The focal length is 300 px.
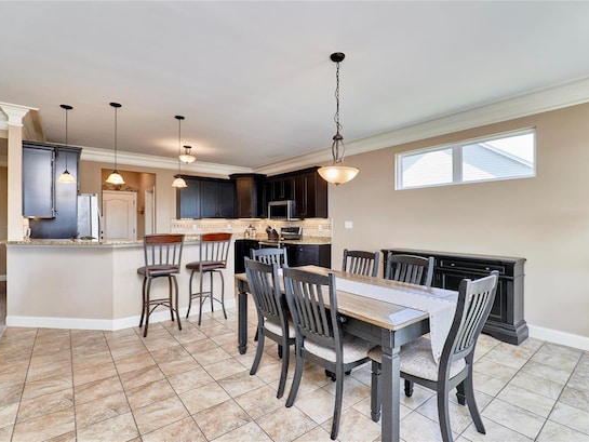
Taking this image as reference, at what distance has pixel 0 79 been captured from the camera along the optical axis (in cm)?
290

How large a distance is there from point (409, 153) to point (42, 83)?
4384 millimetres

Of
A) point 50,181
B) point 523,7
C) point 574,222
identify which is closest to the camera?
point 523,7

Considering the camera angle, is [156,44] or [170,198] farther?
[170,198]

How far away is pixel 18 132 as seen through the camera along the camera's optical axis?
3.72 m

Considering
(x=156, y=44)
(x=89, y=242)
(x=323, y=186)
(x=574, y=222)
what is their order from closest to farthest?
1. (x=156, y=44)
2. (x=574, y=222)
3. (x=89, y=242)
4. (x=323, y=186)

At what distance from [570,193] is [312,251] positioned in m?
3.59

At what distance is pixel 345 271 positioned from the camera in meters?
2.94

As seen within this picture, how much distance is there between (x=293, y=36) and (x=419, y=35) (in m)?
0.91

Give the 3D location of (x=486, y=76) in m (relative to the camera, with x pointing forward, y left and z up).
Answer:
(2.74, -1.78, 1.34)

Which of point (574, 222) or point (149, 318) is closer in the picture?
point (574, 222)

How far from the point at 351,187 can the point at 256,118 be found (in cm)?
205

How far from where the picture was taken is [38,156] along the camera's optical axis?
4039 mm

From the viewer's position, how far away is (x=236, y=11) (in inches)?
76.1

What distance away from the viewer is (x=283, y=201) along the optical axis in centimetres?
637

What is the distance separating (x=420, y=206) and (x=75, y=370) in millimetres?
4201

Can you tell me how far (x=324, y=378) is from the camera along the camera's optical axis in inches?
93.4

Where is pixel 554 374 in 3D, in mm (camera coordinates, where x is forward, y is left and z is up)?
(2400, -2118, -1247)

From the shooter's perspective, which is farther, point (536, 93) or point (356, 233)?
point (356, 233)

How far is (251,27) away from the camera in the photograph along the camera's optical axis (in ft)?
6.87

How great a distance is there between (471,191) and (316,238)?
9.85 feet

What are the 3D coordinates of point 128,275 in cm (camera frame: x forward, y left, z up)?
(355, 193, -63)

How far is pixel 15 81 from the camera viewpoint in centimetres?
295
